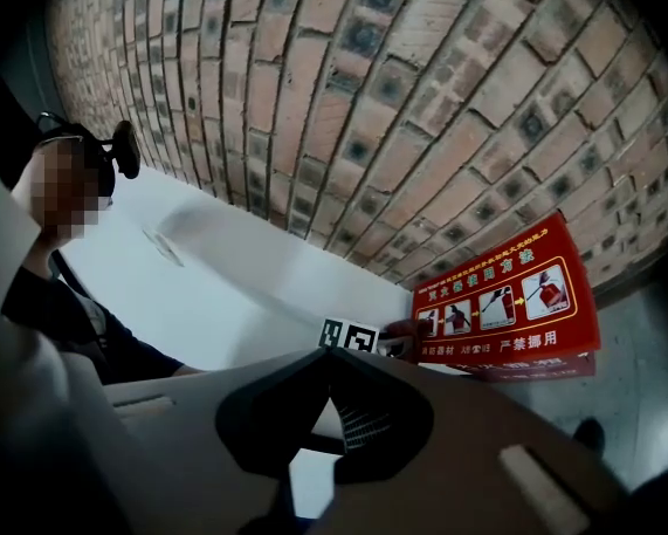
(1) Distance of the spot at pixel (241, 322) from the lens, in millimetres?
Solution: ~509 millimetres
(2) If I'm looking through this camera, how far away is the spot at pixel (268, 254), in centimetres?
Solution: ~46.6 centimetres
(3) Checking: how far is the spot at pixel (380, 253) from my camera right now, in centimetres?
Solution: ~43.0 centimetres
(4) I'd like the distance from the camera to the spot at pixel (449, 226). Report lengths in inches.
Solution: ~11.8 inches
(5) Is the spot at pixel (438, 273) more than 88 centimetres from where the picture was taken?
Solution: No
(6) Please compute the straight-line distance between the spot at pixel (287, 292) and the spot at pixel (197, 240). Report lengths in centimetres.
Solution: ~30.3 centimetres
